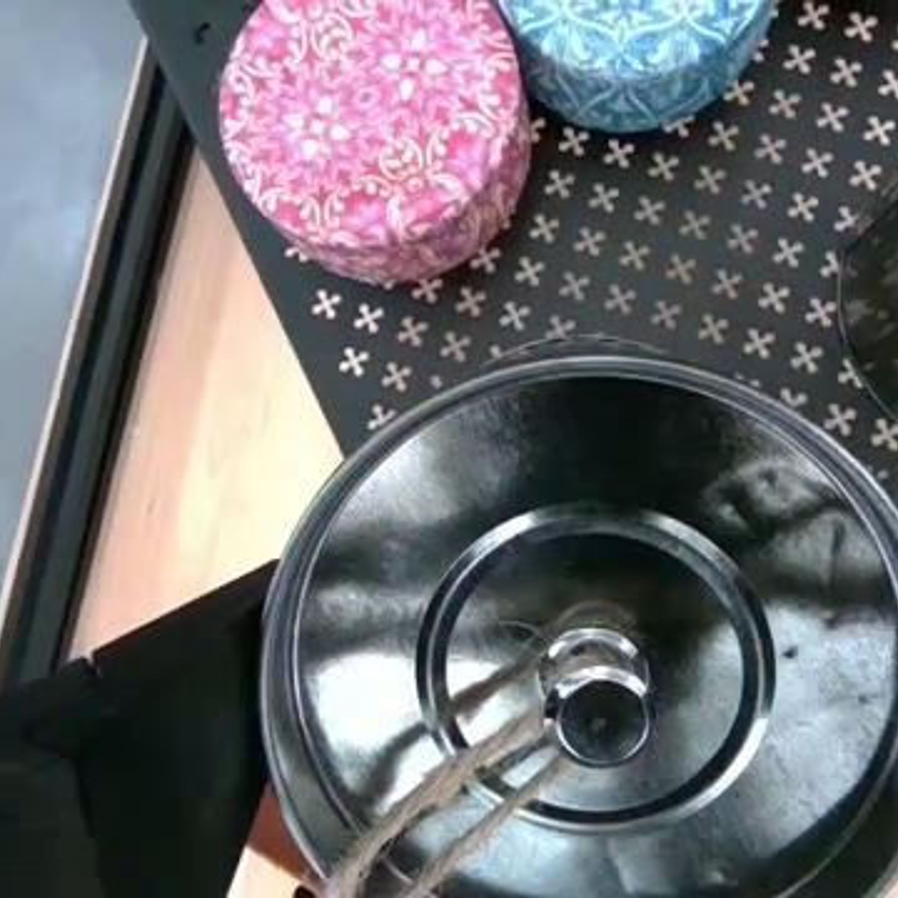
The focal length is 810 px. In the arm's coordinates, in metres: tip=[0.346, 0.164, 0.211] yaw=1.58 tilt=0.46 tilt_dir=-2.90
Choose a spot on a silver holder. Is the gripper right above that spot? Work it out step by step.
Silver holder: pixel (602, 662)
Going straight down, the gripper lands at: (580, 598)
Offset right in the picture: about 0.003 m
Offset up in the picture: about -0.004 m
Picture right, in the arm's axes = (cos(yaw), sin(yaw)) = (cos(1.58), sin(1.58)) = (-0.009, 1.000)
Picture up, in the arm's axes = (-sin(yaw), cos(yaw)) = (-1.000, -0.009)
Move = offset right * picture right + offset up * picture up = 0.003 * (-0.009, 1.000) + (-0.004) * (-1.000, -0.009) = (0.004, 0.003) m
Target = tip + move = (0.346, 0.164) + (0.004, 0.003) = (0.350, 0.167) m
Distance to move = sqrt(0.004^2 + 0.003^2) = 0.005 m
Lined up (within 0.02 m)? 0.005 < 0.02, so yes
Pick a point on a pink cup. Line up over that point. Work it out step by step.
Pink cup: pixel (375, 125)
Going straight down, the gripper lands at: (580, 598)
Offset right in the picture: about -0.040 m
Offset up in the picture: about 0.088 m
Picture right, in the arm's axes = (cos(yaw), sin(yaw)) = (cos(1.58), sin(1.58)) = (-0.009, 1.000)
Picture up, in the arm's axes = (-sin(yaw), cos(yaw)) = (-1.000, -0.009)
Move = offset right * picture right + offset up * picture up = -0.040 * (-0.009, 1.000) + 0.088 * (-1.000, -0.009) = (-0.088, -0.041) m
Target = tip + move = (0.346, 0.164) + (-0.088, -0.041) = (0.258, 0.123) m
Distance to move = sqrt((-0.088)^2 + (-0.041)^2) = 0.097 m
Lined up to begin with (within 0.02 m)? 0.097 >= 0.02, so no
